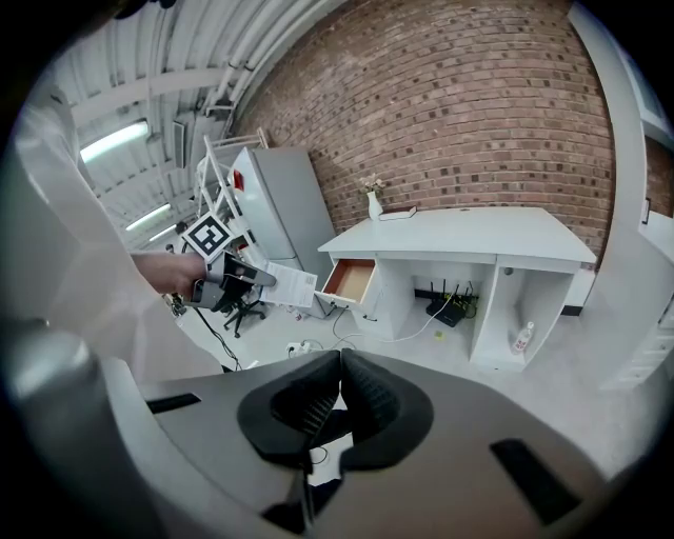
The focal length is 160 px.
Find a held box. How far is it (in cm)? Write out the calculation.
Pixel: (282, 285)
Endpoints: (285, 305), (292, 268)
Apparent size = √((292 − 285)² + (305 − 268)²) = 38 px
Actual size ≈ 8.6 cm
Distance from the camera = focal length × actual size ÷ apparent size = 160 × 8.6 ÷ 38 = 36.2 cm
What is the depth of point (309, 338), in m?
1.365
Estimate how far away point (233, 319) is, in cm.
192.5
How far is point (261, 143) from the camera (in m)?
1.379
